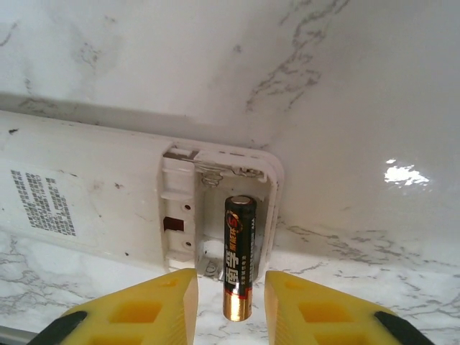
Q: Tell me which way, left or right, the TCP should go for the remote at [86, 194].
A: left
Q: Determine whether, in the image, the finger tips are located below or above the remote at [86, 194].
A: below
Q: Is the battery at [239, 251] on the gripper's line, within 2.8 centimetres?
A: yes
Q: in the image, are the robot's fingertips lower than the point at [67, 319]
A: no
